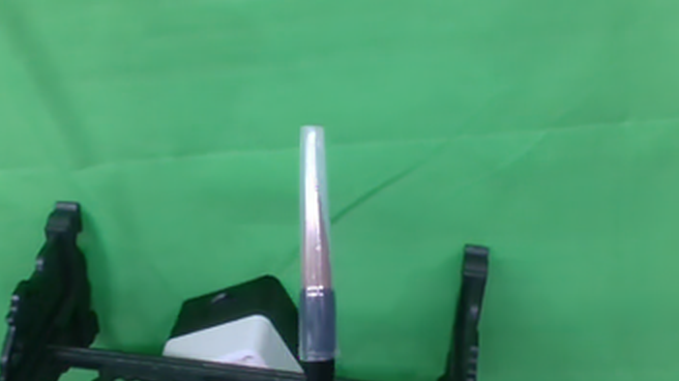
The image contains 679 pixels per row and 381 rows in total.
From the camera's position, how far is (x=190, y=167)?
495 mm

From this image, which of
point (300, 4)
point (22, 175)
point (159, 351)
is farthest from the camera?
point (159, 351)

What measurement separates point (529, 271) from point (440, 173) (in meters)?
0.09

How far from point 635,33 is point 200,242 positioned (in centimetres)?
27.0

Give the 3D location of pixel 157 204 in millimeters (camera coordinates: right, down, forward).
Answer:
(-107, 8, 512)

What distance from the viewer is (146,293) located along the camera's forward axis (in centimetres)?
55.4

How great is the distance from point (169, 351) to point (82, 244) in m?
0.09

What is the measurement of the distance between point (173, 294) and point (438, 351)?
173 mm

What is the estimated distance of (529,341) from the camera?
21.40 inches

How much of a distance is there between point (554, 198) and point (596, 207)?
0.02 m

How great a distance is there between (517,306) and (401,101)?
6.15 inches

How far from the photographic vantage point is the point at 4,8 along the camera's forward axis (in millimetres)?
451

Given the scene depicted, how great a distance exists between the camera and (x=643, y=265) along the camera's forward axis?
50.0cm

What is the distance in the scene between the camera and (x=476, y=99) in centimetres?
45.2

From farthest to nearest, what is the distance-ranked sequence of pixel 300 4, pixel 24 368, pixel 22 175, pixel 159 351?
pixel 159 351, pixel 22 175, pixel 24 368, pixel 300 4

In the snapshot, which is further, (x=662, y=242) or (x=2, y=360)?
(x=662, y=242)

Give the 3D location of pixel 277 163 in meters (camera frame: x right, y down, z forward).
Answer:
(-0.035, -0.015, 0.487)

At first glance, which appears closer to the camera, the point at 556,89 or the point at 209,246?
the point at 556,89

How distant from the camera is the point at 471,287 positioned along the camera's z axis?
0.50 m

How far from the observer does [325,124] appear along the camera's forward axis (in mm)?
470

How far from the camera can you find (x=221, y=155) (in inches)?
19.25

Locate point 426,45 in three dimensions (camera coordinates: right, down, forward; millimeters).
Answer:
(43, -72, 438)

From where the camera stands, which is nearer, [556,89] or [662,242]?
[556,89]
